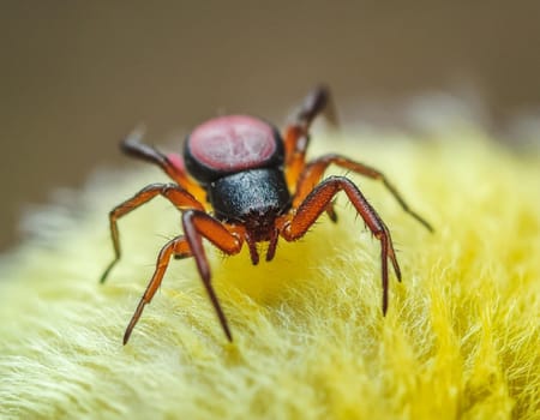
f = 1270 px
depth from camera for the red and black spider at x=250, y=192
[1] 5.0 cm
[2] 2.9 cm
[1] 5.0 cm
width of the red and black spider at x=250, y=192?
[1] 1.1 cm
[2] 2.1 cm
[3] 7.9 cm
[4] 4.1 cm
[1] 1.1 cm
